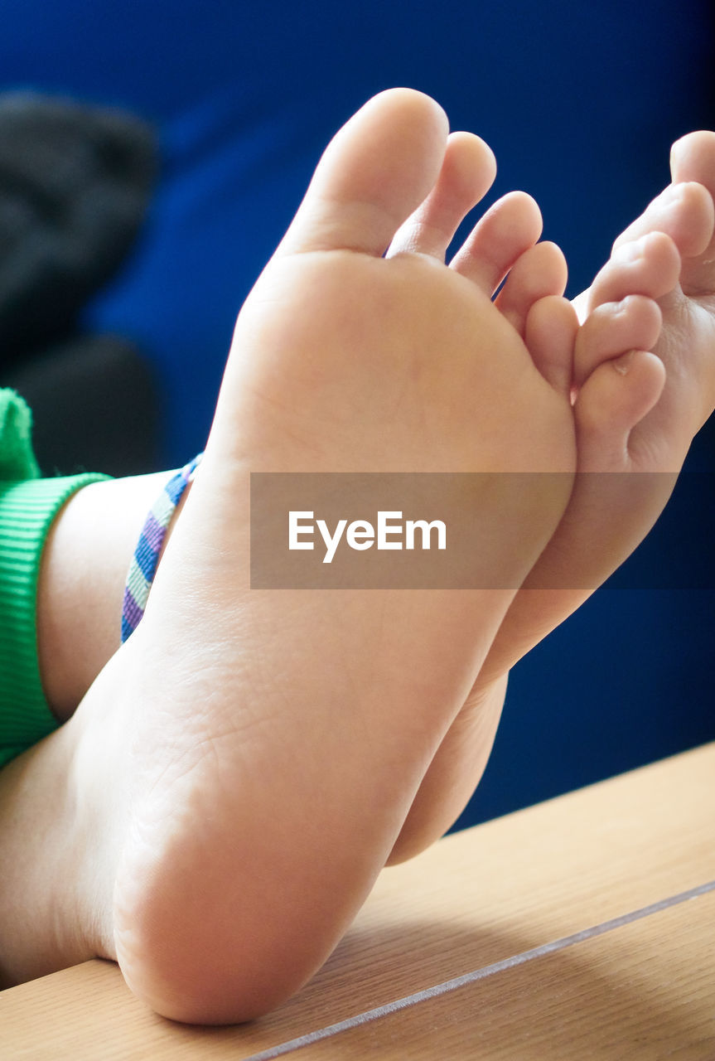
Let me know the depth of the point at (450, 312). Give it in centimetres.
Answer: Around 34.1 centimetres
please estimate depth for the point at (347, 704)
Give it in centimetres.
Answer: Around 32.7 centimetres
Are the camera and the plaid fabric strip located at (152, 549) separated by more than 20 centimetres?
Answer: Yes
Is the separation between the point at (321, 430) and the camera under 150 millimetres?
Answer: No
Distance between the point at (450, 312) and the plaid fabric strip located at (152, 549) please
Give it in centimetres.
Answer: Around 9.7 centimetres
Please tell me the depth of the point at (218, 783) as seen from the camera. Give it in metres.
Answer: Around 0.320 metres
